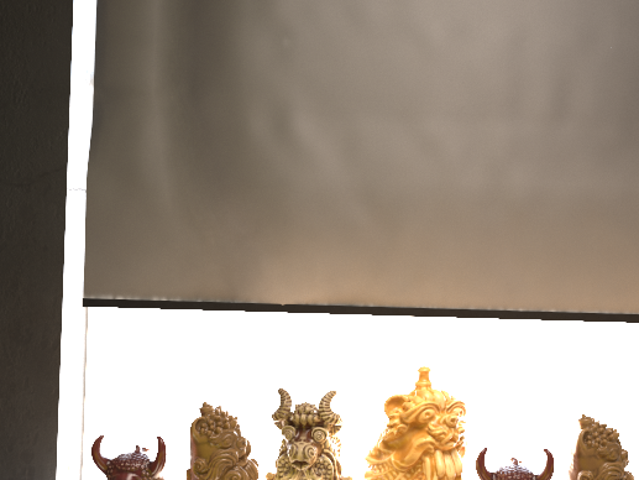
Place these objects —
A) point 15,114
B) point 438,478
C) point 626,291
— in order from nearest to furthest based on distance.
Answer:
point 438,478, point 626,291, point 15,114

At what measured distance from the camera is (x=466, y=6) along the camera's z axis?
3707 mm

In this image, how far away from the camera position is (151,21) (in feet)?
12.5

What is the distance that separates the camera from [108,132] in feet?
12.5

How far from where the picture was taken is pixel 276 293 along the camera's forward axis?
12.2 feet

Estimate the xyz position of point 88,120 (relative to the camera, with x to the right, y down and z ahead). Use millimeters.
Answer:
(-831, -431, 4030)

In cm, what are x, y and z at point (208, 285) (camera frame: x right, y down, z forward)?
(-38, 15, 377)

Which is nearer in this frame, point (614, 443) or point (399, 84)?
point (614, 443)

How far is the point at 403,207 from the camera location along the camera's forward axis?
145 inches

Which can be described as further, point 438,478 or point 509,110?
point 509,110

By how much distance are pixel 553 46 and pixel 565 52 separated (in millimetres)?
47

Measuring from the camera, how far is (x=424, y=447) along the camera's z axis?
2947 millimetres

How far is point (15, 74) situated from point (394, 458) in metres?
1.91

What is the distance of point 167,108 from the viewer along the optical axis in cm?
381

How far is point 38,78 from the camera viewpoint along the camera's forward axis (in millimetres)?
3844

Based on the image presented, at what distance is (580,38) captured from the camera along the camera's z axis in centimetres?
366

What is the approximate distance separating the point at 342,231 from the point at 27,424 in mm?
1260

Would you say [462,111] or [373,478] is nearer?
[373,478]

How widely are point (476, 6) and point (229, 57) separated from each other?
0.86 m

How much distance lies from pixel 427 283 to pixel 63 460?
140 centimetres

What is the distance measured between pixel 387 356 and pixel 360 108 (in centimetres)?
91

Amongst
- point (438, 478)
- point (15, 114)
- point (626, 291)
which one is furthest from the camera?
point (15, 114)

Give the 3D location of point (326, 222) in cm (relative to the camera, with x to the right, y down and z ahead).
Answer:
(3, -6, 370)
